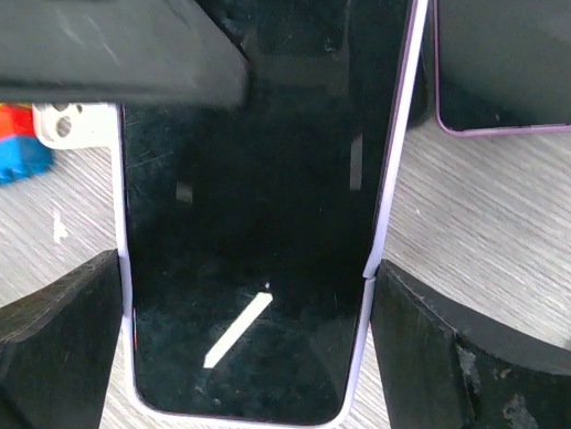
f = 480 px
Q1. Is the distance from the camera to the pale lilac case at [387, 200] greater than the distance to point [510, 379]?
[A] No [B] Yes
A1. [B] Yes

Q2. Please determine how far apart the pale lilac case at [387, 200] and point [443, 259] are.
[A] 8.3 cm [B] 2.7 cm [C] 14.7 cm [D] 4.7 cm
A2. [C] 14.7 cm

Q3. What's the as-the-crow-flies distance from the phone at [249, 222] to point [99, 37]?
[A] 3.1 cm [B] 5.8 cm
A3. [B] 5.8 cm

Q4. Roughly how far is point [2, 20] from point [304, 113] in the actual scene?
[A] 6.8 cm [B] 30.2 cm [C] 11.2 cm [D] 18.4 cm
A4. [A] 6.8 cm

Q5. Can you tell me which is farther away, point [203, 148] or point [2, 20]?
[A] point [203, 148] [B] point [2, 20]
A5. [A] point [203, 148]

Q6. Find the distance between point [203, 148] and point [201, 356].
[A] 4.4 cm [B] 6.6 cm
A6. [B] 6.6 cm

